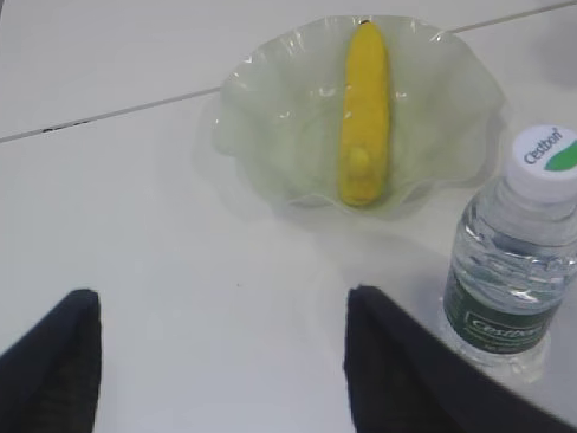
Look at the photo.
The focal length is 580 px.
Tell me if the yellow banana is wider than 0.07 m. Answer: No
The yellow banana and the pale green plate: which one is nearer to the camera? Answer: Going with the yellow banana.
